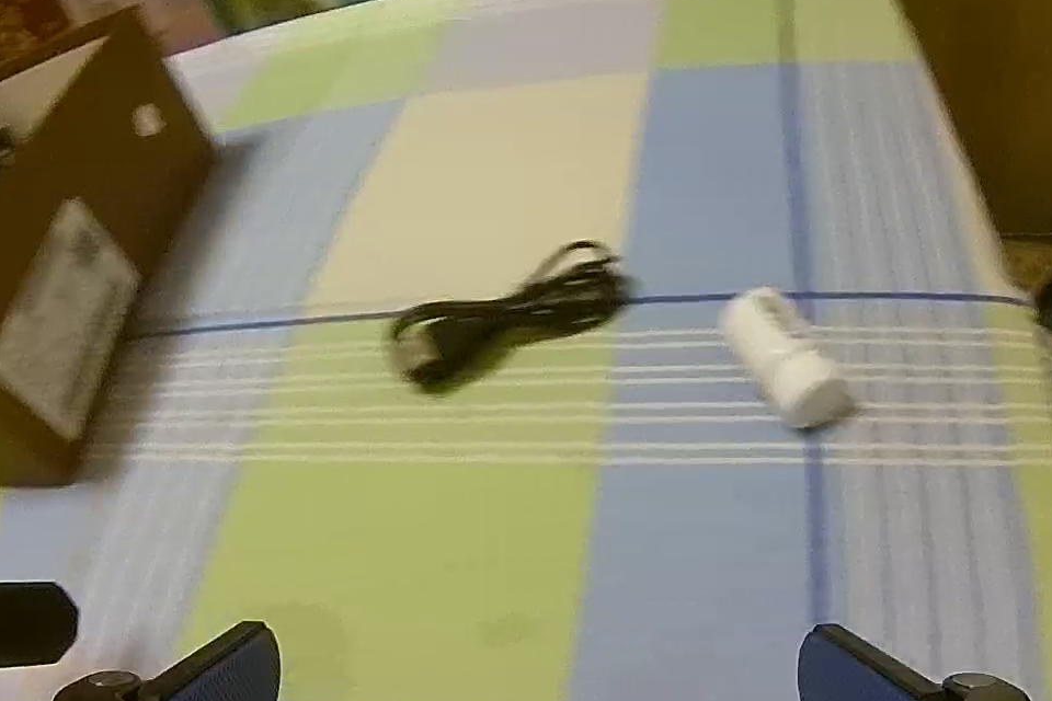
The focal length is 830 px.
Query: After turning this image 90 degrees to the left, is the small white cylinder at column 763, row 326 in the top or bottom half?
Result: Top.
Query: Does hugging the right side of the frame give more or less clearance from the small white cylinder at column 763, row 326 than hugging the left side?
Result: Less.
